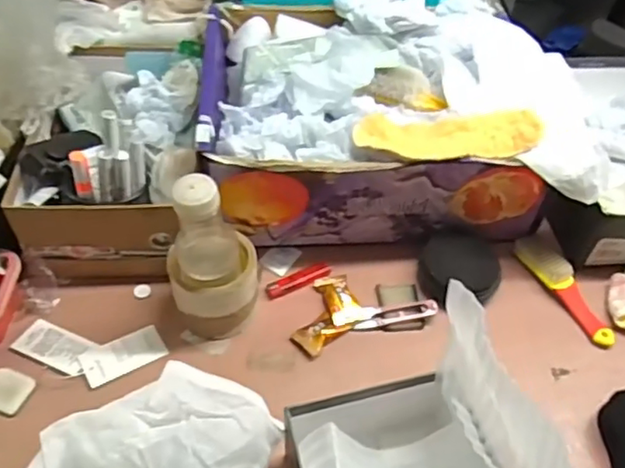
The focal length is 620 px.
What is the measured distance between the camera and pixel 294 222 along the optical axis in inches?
27.83

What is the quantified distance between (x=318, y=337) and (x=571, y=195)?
0.305 metres

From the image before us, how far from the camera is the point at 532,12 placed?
1030 mm

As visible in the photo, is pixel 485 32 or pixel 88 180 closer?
pixel 88 180

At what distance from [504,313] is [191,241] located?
346 mm

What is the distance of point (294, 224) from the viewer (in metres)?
0.711

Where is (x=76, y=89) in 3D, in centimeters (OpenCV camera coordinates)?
(-27.4, -16.8, 74.4)

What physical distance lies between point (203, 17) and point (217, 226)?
0.360 metres

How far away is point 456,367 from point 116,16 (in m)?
0.651

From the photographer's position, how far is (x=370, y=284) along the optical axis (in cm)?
71.4

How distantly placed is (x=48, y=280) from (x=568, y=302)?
57.7cm

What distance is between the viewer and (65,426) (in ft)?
1.697

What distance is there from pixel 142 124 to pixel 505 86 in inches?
16.39

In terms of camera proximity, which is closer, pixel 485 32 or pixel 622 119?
pixel 485 32

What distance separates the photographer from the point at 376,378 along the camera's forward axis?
2.111 feet

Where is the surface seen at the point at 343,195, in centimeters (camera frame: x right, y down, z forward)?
(3.4, -4.1, 67.6)

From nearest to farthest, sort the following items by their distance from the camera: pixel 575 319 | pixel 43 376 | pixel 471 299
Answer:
pixel 471 299
pixel 43 376
pixel 575 319

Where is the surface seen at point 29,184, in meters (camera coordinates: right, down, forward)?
(-0.296, -0.052, 0.670)

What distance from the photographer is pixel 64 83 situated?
2.418 feet

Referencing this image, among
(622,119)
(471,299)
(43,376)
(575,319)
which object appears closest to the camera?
(471,299)

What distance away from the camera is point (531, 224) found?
0.724m

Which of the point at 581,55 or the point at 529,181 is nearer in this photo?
the point at 529,181

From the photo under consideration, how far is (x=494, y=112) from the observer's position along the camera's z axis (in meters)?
0.667
